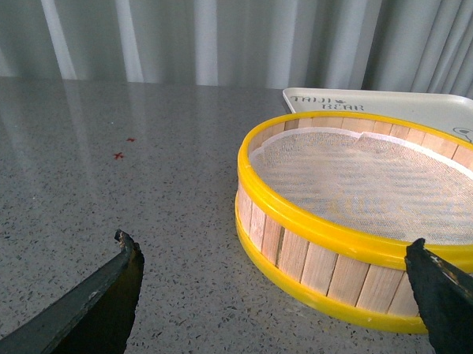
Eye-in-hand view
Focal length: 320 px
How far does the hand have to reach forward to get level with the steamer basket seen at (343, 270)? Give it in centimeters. 5.7 centimeters
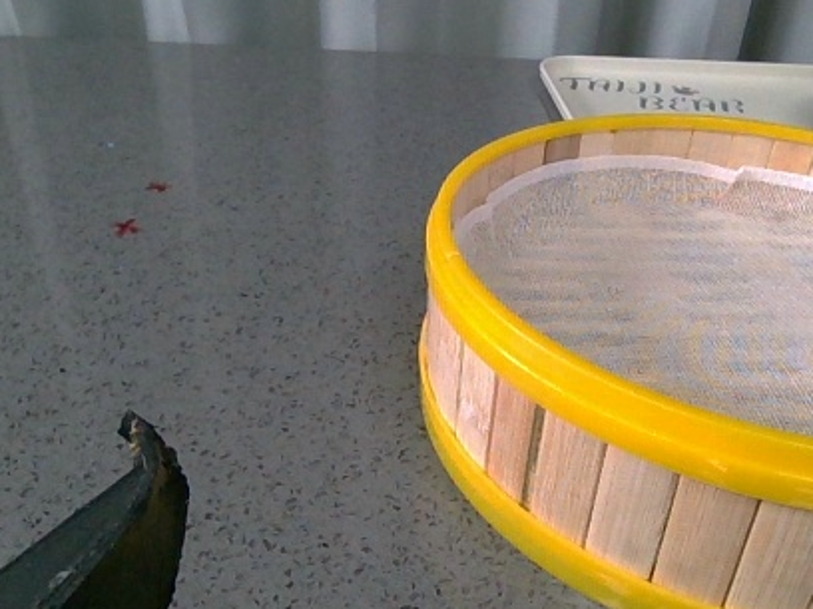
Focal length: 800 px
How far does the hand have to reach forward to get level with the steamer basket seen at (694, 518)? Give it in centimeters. 5.7 centimeters
